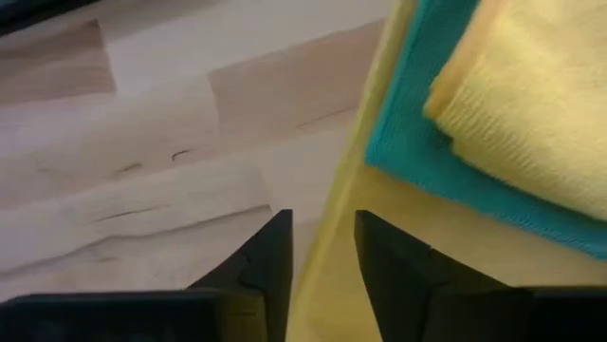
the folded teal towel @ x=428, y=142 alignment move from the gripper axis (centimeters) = 4.3 to the right; 2.1 up
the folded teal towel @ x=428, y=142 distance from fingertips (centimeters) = 5.6
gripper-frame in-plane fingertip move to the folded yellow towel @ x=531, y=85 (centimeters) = 6.6 to the right; 4.6 up
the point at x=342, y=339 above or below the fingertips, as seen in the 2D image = below
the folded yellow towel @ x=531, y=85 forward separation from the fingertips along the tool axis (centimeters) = 1.0
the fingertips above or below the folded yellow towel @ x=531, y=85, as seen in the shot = below
